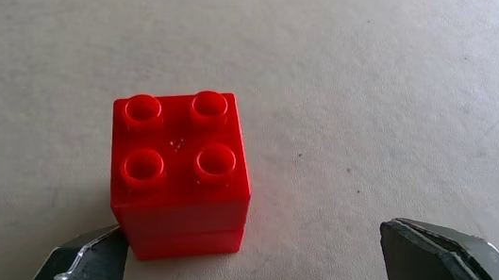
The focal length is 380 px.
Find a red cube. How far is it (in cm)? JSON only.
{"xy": [179, 169], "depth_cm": 8.4}
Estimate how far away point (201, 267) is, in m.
0.106
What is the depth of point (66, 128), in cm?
12.6
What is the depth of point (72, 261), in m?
0.070
